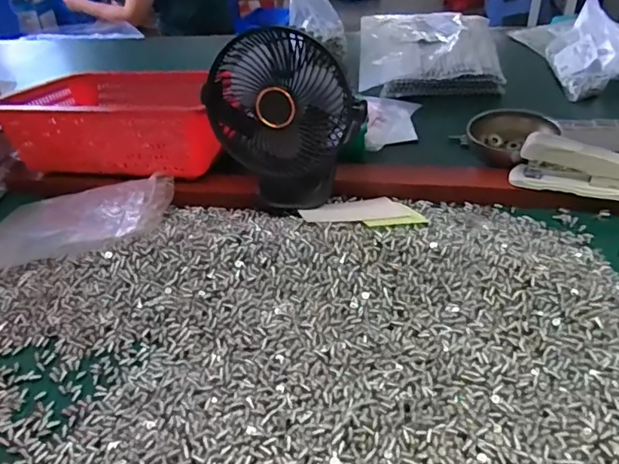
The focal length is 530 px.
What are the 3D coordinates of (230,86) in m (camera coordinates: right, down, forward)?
(-0.081, -0.149, 0.540)

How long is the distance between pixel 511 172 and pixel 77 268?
18.81 inches

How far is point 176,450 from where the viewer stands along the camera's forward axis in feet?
1.229

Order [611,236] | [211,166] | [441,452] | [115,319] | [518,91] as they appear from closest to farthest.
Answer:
1. [441,452]
2. [115,319]
3. [611,236]
4. [211,166]
5. [518,91]

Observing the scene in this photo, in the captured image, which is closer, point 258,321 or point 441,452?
point 441,452

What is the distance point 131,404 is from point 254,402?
0.100 meters

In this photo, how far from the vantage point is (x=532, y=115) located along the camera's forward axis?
0.656 metres

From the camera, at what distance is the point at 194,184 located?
0.643 m

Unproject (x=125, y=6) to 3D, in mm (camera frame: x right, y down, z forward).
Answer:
(-795, -974, 2283)

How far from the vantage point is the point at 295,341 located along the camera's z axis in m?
0.443

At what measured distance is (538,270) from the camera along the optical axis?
47.3cm

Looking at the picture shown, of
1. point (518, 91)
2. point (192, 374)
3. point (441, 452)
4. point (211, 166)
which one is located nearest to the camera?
point (441, 452)

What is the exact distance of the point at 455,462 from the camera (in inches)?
14.32

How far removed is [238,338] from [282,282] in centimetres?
6.6

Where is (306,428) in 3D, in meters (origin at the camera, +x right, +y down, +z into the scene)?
(-0.002, 0.141, 0.380)

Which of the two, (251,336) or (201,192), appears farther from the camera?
(201,192)

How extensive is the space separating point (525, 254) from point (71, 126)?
0.620 meters

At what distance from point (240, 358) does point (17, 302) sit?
9.53 inches

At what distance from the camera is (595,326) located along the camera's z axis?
0.433 meters

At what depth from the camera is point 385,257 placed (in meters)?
0.502

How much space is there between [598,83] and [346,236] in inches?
20.83

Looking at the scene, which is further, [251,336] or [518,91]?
[518,91]

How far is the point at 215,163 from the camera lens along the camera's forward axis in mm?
640
